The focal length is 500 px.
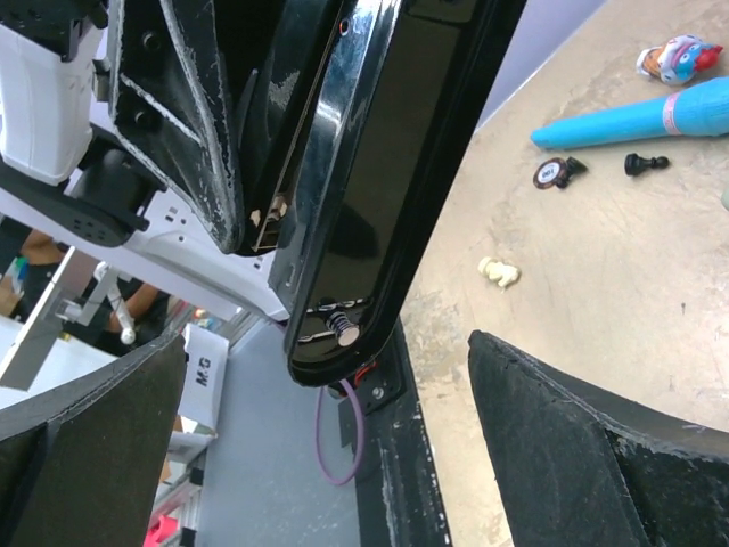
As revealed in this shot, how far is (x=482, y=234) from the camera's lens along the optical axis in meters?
0.619

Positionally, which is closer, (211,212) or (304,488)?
(211,212)

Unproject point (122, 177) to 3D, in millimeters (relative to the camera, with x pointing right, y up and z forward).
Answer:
(-234, 93, 462)

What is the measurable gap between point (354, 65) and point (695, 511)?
9.7 centimetres

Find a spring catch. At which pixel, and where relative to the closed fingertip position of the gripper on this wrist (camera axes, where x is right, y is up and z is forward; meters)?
(338, 331), offset (0.006, 0.012, -0.012)

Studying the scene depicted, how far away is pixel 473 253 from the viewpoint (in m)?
0.616

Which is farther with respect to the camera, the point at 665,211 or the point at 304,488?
the point at 304,488

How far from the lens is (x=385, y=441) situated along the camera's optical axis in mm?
567

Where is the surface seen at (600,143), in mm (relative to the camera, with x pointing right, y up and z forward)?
(242, 134, 527)

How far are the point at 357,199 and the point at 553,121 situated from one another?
0.576 metres

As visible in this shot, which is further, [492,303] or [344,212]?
[492,303]

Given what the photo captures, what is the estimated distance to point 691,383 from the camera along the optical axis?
0.364m

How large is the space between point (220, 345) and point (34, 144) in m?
0.712

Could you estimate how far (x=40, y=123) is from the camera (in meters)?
0.356

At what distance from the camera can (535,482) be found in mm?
102

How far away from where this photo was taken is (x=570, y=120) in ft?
1.803

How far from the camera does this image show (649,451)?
67 millimetres

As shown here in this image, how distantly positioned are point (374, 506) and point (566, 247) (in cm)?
33.6
